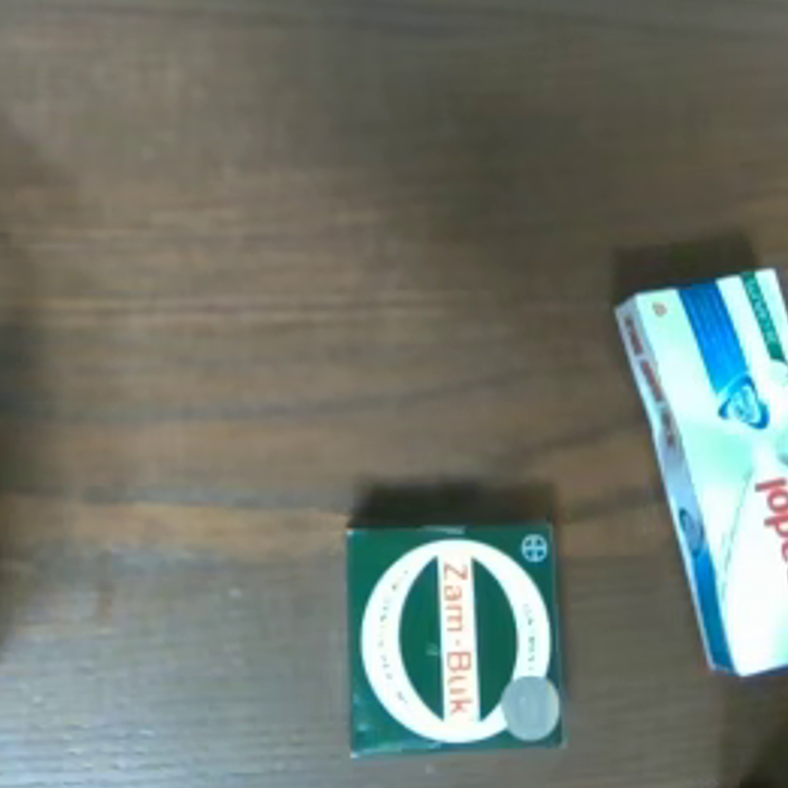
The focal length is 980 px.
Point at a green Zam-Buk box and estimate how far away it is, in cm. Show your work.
Pixel: (451, 584)
Endpoints: (350, 643), (559, 635)
Size in the image = √((559 - 350)² + (643 - 635)²) = 209 px
Real size ≈ 6.2 cm
Depth = focal length · real size / size in the image = 980 · 6.2 / 209 = 29.1 cm
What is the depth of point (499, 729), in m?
0.280
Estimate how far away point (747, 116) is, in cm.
37.2
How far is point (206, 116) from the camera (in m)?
0.351
